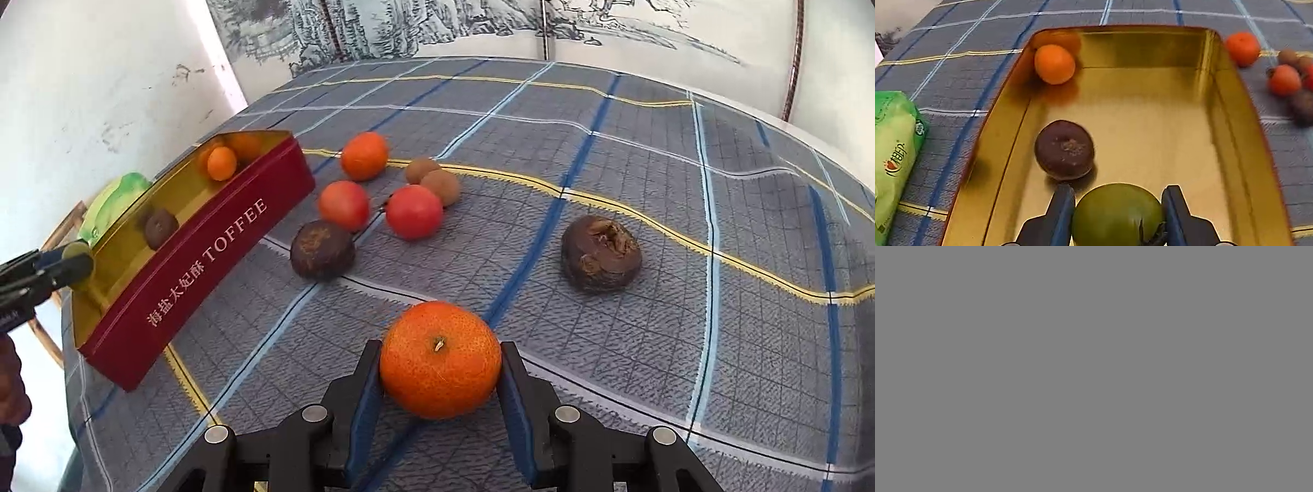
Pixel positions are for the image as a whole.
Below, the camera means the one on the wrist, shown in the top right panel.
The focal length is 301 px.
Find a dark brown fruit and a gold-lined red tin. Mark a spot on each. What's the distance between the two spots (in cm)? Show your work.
Dark brown fruit: pixel (1065, 149), depth: about 19.5 cm
Gold-lined red tin: pixel (1247, 127), depth: about 19.6 cm
Difference across the image: about 12.6 cm
Depth difference = 19.6 - 19.5 = 0.1 cm
Total distance = sqrt(difference across the image^2 + depth difference^2) = sqrt(12.6^2 + 0.1^2) = 12.6 cm
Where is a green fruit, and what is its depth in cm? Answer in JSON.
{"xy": [1116, 228], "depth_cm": 9.7}
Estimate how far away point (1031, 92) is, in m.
0.269
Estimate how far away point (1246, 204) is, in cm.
18.3
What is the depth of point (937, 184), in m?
0.206
